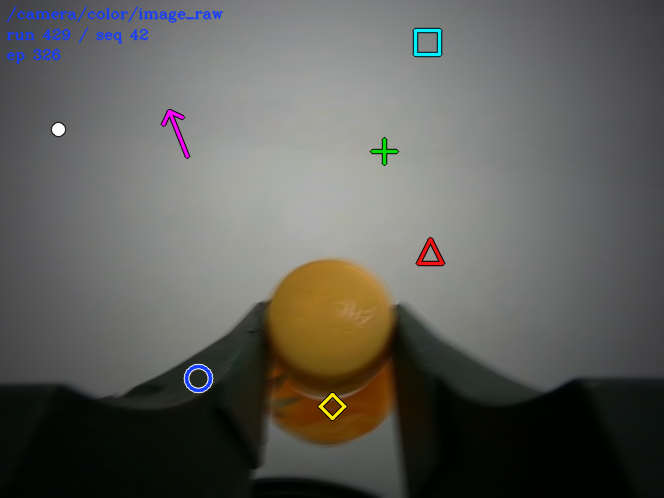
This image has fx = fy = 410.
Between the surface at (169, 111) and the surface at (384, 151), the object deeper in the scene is the surface at (169, 111).
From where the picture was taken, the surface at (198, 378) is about 82 millimetres away.
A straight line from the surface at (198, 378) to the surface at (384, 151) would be 321 millimetres long.
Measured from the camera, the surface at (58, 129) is 532 millimetres away.
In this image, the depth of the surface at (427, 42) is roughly 362 millimetres.
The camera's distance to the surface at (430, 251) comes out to 354 millimetres.
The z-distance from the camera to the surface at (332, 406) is 141 millimetres.
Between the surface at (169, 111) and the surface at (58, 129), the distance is 189 millimetres.
